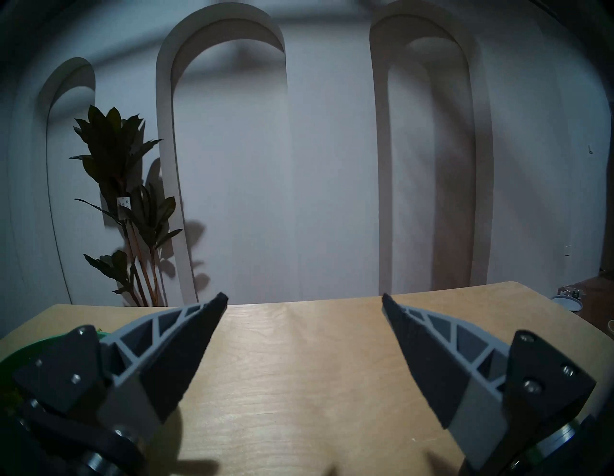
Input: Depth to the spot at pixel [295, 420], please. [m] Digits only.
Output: 0.23
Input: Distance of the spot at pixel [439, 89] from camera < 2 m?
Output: Yes.
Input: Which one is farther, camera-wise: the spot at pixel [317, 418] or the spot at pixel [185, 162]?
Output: spot at pixel [185, 162]
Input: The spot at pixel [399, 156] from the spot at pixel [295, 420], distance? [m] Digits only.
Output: 1.61
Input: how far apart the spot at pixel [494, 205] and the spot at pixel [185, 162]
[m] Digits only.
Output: 2.06
